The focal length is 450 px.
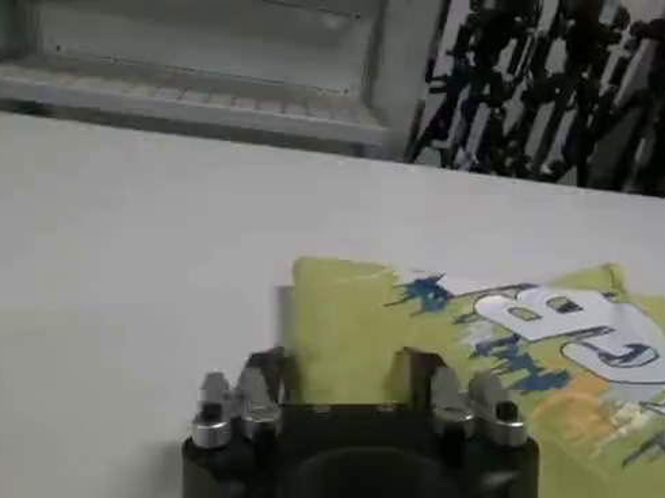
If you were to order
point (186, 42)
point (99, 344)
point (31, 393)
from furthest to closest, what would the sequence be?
1. point (186, 42)
2. point (99, 344)
3. point (31, 393)

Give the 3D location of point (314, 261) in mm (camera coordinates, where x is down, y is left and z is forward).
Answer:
(10, 13, 330)

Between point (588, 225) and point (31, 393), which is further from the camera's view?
point (588, 225)

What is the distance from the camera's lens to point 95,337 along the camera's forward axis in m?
0.23

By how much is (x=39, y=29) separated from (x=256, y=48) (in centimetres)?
55.9

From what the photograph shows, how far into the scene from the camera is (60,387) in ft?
0.64

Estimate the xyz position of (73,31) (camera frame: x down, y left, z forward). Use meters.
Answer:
(-0.571, 0.681, 1.150)

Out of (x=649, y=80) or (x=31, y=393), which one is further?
(x=649, y=80)

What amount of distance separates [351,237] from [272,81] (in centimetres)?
103.7

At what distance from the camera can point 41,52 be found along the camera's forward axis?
3.757 ft

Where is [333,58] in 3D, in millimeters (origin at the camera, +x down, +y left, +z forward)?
(-545, -2, 1286)

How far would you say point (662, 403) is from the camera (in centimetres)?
25.9

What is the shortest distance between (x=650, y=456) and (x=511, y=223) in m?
0.28

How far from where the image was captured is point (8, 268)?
263 millimetres

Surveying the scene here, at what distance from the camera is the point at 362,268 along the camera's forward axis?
33.7 cm

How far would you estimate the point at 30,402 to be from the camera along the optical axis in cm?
18.7

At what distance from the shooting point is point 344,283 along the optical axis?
31.2 centimetres

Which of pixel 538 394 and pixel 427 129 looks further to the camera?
pixel 427 129

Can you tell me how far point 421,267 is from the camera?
35.6 centimetres

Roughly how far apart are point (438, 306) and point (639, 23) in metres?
1.46

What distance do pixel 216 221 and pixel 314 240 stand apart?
0.08 m

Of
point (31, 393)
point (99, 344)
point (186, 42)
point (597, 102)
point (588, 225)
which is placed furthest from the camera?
point (597, 102)

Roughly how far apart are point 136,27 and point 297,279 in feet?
3.83
